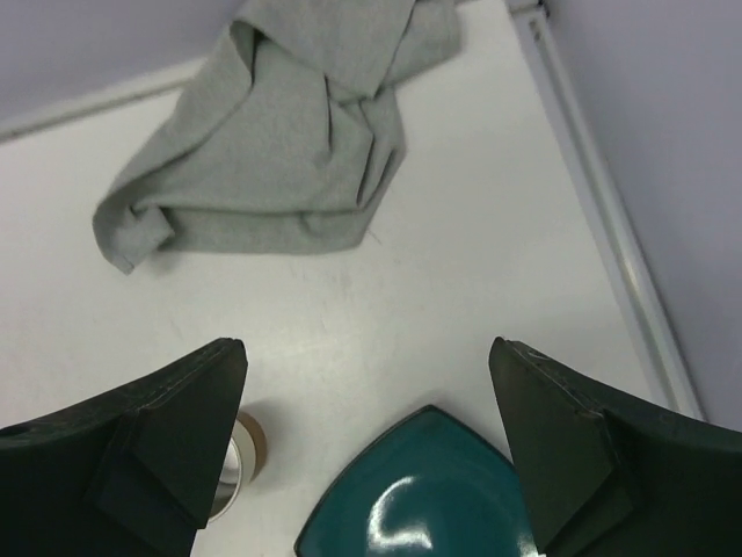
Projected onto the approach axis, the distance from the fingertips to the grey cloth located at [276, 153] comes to 292 millimeters.
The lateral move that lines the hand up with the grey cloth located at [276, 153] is 86 millimeters to the left.
